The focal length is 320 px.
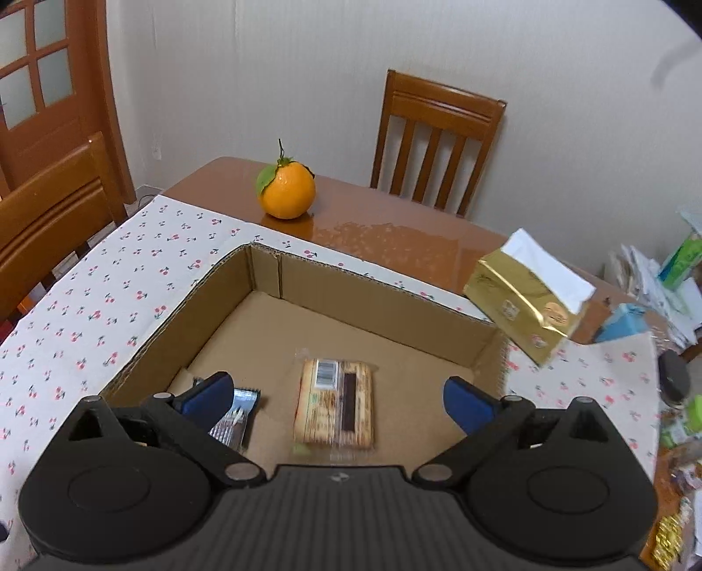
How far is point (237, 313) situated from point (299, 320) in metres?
0.063

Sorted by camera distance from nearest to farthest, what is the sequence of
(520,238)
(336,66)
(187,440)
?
(187,440) < (520,238) < (336,66)

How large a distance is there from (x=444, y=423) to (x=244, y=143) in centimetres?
140.7

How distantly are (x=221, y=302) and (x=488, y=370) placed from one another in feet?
0.801

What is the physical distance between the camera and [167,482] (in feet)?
0.157

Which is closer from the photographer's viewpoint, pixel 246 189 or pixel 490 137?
pixel 246 189

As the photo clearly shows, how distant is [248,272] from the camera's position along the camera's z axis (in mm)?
312

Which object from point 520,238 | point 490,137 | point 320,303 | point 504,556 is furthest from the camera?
point 490,137

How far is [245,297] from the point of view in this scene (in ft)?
1.066

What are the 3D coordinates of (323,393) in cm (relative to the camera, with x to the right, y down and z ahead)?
(-1.2, 7.0, 24.1)

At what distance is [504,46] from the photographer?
66.2 cm

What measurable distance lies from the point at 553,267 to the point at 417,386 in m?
0.232

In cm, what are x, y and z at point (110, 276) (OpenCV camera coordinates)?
(-29.2, -3.0, 34.2)

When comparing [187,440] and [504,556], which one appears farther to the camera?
[187,440]

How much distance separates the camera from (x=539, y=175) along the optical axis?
2.951 ft

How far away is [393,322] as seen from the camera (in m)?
0.293

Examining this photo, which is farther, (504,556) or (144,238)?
(144,238)

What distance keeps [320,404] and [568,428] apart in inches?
7.46

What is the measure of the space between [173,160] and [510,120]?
1.631m

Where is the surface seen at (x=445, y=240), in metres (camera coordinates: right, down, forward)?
(0.153, -0.086, 0.450)

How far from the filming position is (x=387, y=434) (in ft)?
0.806

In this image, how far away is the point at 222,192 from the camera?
48.2 cm

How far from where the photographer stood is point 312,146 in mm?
1181
